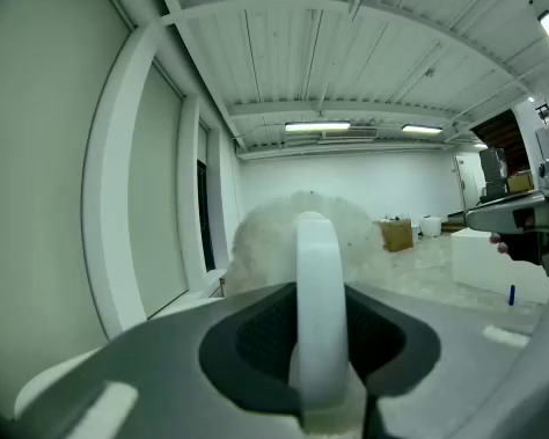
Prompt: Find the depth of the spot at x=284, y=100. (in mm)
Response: 2319 millimeters.

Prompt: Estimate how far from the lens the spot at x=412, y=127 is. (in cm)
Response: I'd say 240.1 centimeters.

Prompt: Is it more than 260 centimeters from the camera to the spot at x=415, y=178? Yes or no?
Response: yes

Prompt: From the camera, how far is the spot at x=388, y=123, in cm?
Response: Estimated at 280.0 centimeters.

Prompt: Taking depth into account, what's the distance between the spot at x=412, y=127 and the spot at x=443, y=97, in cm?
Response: Around 82.7 centimeters.

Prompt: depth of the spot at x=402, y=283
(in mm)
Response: Its depth is about 1745 millimeters.

